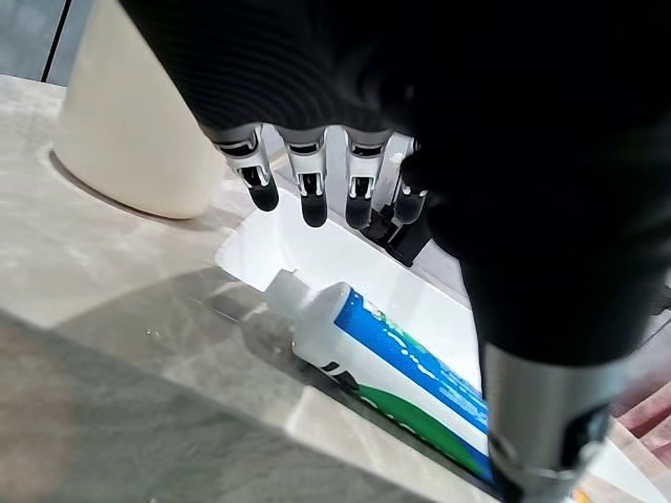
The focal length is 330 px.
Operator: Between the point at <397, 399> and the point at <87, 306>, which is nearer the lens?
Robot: The point at <87, 306>
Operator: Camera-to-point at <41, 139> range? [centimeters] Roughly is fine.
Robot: 19 centimetres
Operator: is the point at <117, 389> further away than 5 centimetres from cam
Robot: Yes
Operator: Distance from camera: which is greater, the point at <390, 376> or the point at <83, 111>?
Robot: The point at <83, 111>
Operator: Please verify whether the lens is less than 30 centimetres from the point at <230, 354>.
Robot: Yes
